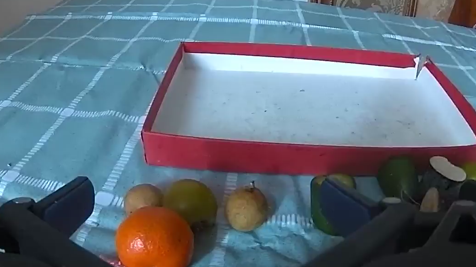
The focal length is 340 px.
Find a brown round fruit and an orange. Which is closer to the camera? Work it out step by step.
Brown round fruit: pixel (141, 196), depth ≈ 21.3 cm
Orange: pixel (154, 239), depth ≈ 16.5 cm
Comparison: 16.5 < 21.3
Closer to the camera: orange
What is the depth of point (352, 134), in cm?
30.1
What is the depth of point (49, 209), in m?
0.100
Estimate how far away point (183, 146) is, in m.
0.252
